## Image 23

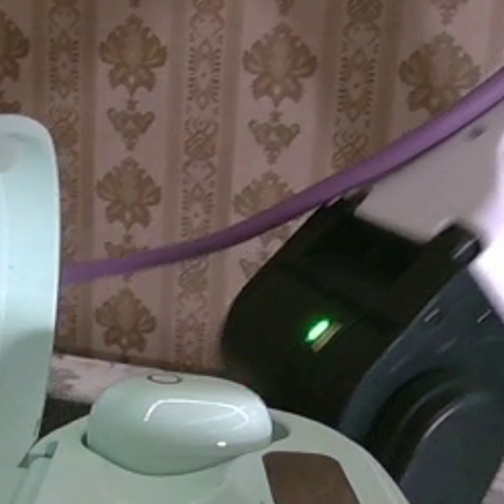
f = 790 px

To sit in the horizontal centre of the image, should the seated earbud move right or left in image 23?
right
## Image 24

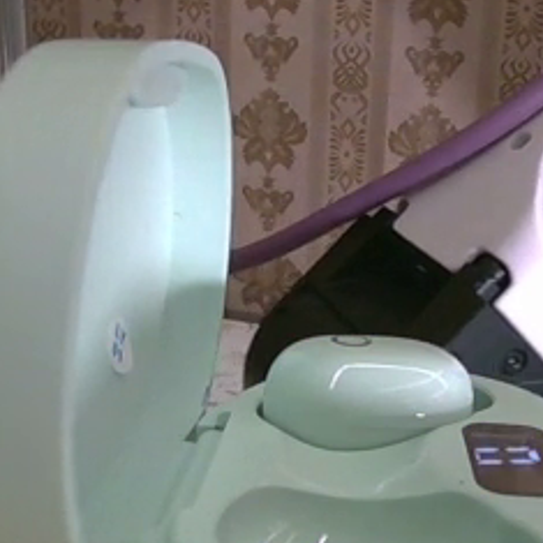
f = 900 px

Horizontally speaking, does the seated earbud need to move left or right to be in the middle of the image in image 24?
left
